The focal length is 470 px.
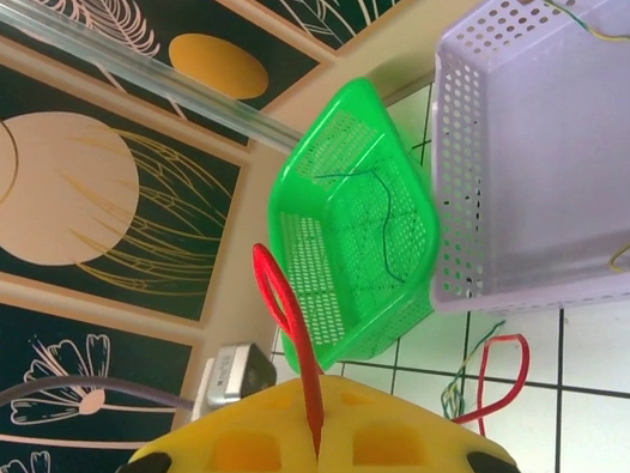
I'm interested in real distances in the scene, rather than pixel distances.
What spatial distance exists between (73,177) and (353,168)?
0.456 meters

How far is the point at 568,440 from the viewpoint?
14.95 inches

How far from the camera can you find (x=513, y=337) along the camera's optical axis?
445 mm

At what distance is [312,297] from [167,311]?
11.62 inches

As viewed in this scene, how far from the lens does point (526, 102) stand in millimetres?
517

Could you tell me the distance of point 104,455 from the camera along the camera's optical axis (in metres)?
0.728

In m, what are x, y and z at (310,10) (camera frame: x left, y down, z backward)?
(0.006, -0.311, -0.641)

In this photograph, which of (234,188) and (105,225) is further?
(234,188)

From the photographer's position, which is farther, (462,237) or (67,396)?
(67,396)

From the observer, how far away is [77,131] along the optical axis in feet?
2.527

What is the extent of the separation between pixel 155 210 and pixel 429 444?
2.682ft

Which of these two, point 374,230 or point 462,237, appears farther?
point 374,230

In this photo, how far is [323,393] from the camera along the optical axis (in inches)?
3.22

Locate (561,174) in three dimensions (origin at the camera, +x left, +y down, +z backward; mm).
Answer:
(-236, -60, -455)

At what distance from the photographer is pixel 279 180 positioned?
776 mm

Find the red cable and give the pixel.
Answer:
(300, 355)

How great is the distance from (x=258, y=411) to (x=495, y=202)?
48.3 cm

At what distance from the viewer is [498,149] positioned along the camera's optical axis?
1.739 ft
